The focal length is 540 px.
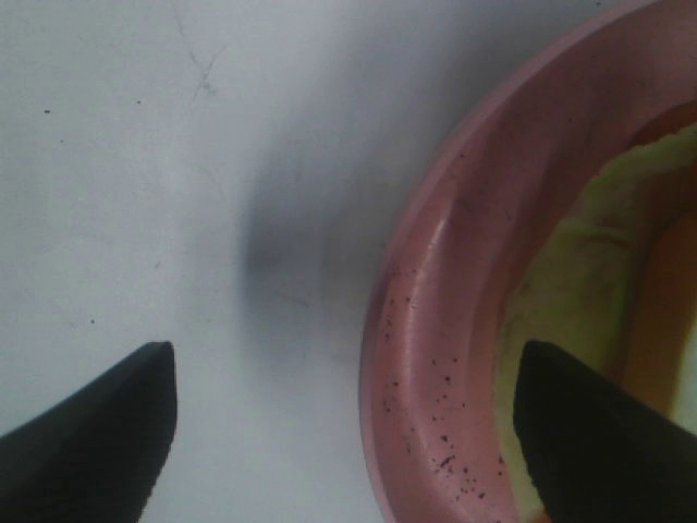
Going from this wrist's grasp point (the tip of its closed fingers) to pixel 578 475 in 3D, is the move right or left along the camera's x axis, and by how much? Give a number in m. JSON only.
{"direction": "right", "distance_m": 0.040}

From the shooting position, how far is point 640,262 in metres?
0.143

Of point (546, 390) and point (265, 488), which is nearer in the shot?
point (546, 390)

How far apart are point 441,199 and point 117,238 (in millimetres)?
96

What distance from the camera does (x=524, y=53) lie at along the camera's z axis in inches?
6.26

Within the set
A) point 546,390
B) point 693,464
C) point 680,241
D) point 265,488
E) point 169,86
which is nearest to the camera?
point 693,464

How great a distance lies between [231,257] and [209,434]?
6.0 cm

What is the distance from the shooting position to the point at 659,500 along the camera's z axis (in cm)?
7.2

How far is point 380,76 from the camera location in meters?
0.158

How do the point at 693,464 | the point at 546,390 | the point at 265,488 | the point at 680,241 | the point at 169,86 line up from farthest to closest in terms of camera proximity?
1. the point at 265,488
2. the point at 169,86
3. the point at 680,241
4. the point at 546,390
5. the point at 693,464

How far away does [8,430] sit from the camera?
17.4 centimetres

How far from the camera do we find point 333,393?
0.587 ft

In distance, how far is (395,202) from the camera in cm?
16.6

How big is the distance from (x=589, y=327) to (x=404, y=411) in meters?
0.058

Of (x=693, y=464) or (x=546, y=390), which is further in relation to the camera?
(x=546, y=390)

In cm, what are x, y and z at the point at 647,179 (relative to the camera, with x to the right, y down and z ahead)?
(7.8, -1.6, 14.3)

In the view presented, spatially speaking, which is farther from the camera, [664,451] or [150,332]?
[150,332]

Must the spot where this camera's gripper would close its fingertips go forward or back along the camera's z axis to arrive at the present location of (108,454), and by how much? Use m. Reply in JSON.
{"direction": "back", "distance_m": 0.033}

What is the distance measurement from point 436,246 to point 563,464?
6.9 cm

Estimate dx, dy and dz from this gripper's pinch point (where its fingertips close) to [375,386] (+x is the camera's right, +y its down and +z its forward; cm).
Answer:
(0.8, 1.2, 4.2)

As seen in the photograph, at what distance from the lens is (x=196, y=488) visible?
0.601ft

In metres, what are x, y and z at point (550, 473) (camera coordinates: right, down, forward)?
(0.039, 0.045, 0.105)

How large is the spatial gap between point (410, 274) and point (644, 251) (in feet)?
0.201

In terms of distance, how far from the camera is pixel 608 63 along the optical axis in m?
0.140

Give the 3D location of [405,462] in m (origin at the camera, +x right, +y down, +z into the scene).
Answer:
(0.018, 0.068, 0.168)

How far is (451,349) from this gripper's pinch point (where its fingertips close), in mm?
52
